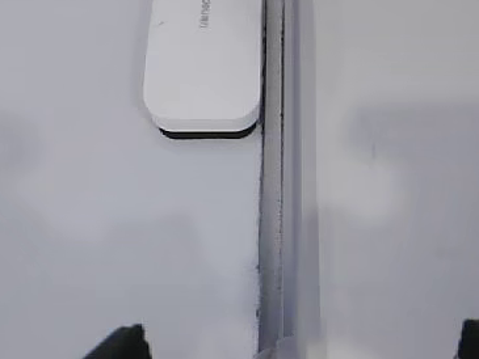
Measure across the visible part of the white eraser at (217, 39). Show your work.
True size: about 6.5 cm
Edge pixels: (148, 36), (262, 42)
Size in the image = sqrt((262 - 148)^2 + (42 - 36)^2) = 114 px
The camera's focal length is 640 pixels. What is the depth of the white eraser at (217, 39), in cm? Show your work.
Distance = focal length * true size / size in the image = 640 * 6.5 / 114 = 36.5 cm
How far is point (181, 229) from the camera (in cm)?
33.0
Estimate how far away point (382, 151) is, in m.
0.362
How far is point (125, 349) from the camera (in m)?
0.106
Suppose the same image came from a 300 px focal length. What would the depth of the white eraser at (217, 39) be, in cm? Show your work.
Distance = focal length * true size / size in the image = 300 * 6.5 / 114 = 17.1 cm
